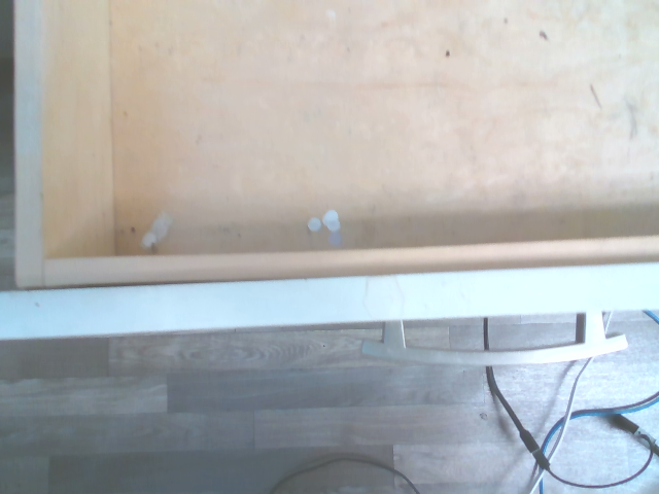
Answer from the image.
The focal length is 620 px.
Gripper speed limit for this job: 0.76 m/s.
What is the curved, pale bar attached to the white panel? It is a drawer handle.
How much distance separates the camera from the handle at 494,353, in centimeters? 31.9
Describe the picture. An open, light wooden drawer with a white front holds a few small whitish objects near its front edge, with cables lying on the plank floor below.
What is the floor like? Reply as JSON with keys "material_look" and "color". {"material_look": "wood planks", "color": "grey"}
Checking: how far is pixel 341,53 from my camera right now, in centimeters? 36.9
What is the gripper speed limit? 0.76 m/s
Of pixel 23,244 and pixel 501,181, which has the smaller depth? pixel 23,244
